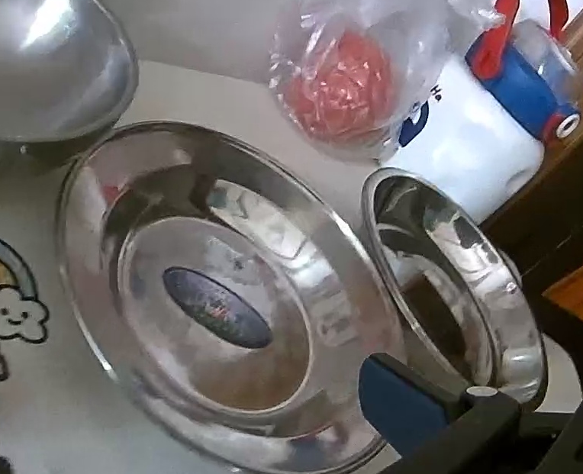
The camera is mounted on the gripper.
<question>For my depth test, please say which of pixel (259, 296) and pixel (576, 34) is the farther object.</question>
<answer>Pixel (576, 34).</answer>
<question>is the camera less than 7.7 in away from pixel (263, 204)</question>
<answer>No.</answer>
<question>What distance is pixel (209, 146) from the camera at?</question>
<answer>9.8 in.</answer>
